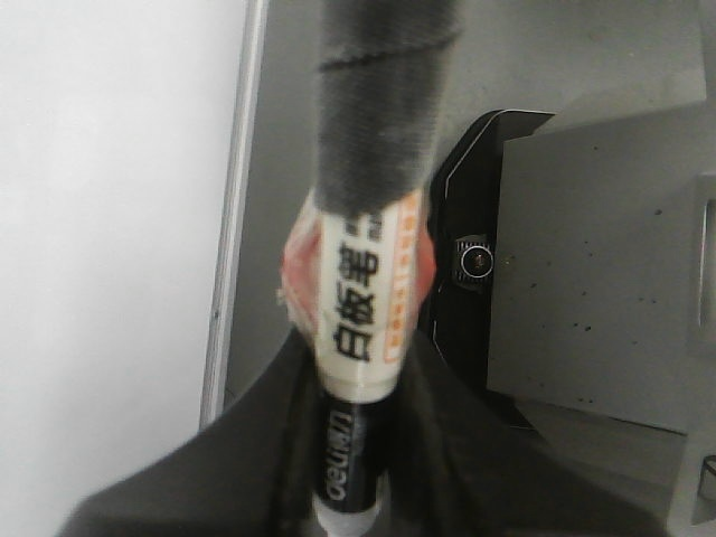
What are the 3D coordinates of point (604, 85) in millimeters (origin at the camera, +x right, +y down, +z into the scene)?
(478, -308, 1076)

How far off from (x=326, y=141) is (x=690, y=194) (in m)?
0.495

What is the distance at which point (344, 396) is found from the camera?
0.328 ft

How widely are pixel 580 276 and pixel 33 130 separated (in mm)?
541

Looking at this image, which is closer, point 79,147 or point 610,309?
point 79,147

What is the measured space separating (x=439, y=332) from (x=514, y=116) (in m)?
0.378

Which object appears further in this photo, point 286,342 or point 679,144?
point 679,144

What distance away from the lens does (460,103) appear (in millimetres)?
1085

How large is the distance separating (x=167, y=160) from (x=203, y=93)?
49 mm

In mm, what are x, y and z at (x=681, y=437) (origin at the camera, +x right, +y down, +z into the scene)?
(276, 166, 472)

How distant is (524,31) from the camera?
1.095 metres

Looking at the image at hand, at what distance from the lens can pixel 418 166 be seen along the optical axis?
0.085 meters

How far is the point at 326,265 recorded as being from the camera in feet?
0.304

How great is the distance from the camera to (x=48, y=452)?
26.7cm

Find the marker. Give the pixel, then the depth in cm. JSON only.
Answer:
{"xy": [365, 280], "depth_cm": 9.0}

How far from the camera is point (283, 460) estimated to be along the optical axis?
0.069m

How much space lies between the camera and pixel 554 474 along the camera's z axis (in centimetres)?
7.0

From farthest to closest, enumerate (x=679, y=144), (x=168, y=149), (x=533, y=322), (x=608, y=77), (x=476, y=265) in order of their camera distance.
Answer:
(x=608, y=77) > (x=476, y=265) > (x=533, y=322) > (x=679, y=144) > (x=168, y=149)
